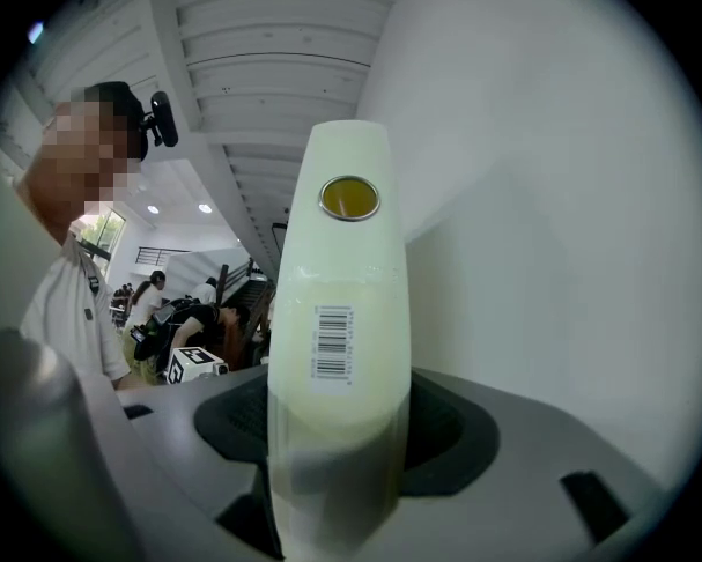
1. Need to know if the barcode @ (335, 333) is further from the camera than the spot at pixel (233, 246). Yes or no?
no
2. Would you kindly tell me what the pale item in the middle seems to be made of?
Smooth plastic, it seems.
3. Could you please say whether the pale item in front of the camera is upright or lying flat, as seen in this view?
It appears upright in this view.
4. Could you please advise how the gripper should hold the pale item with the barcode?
Grip it evenly on both sides with gentle pressure so it doesn't slip or get squashed.
5. What distance separates the barcode @ (335, 333) from the spot at pixel (276, 180)?
Looks like 2.11 m.
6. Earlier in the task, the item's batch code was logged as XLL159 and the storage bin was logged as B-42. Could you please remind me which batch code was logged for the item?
XLL159
7. Can you see whether the spot at pixel (372, 360) or the spot at pixel (276, 180) is farther from the camera?
The spot at pixel (276, 180) is farther.
